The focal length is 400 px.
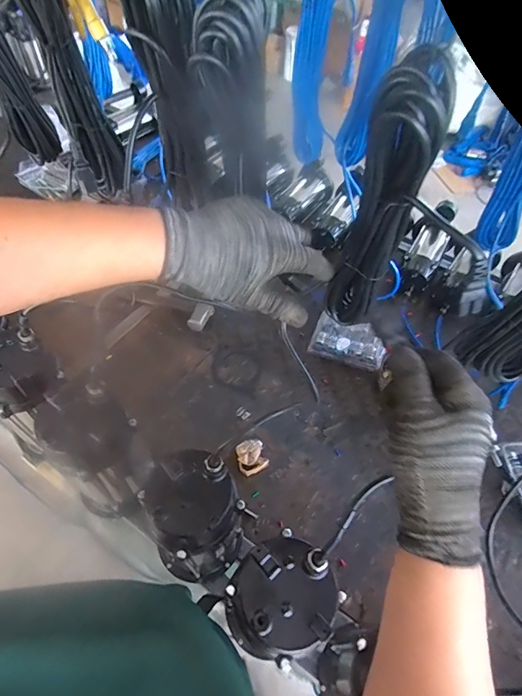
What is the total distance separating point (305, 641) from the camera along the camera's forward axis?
42.6cm

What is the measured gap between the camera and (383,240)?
458 mm

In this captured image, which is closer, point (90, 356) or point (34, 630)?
point (34, 630)

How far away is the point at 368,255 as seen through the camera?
1.615 ft

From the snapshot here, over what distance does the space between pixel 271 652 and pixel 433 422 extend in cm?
35.5

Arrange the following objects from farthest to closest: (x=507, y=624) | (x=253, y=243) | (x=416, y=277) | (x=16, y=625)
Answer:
(x=416, y=277), (x=507, y=624), (x=253, y=243), (x=16, y=625)

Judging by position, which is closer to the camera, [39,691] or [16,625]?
[39,691]

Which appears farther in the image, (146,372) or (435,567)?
(146,372)

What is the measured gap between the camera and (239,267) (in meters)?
0.355

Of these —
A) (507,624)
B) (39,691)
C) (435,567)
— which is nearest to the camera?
(39,691)

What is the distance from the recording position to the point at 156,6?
1.318 ft

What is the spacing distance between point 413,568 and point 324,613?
0.183m

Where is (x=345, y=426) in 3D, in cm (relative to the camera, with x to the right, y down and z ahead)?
(17.8, 16.5, 84.5)

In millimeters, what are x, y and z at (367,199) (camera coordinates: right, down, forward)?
(115, -160, 433)

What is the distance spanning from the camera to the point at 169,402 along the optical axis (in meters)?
0.847

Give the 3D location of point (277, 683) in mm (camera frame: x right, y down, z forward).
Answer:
(51, 1048, 1254)

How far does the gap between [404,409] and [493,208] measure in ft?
1.805

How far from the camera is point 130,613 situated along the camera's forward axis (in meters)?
0.345

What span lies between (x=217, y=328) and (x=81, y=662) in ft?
2.503

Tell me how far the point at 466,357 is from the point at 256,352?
519 mm

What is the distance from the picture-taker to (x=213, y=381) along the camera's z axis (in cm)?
89.5

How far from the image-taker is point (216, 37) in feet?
1.195

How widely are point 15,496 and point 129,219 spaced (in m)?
1.579
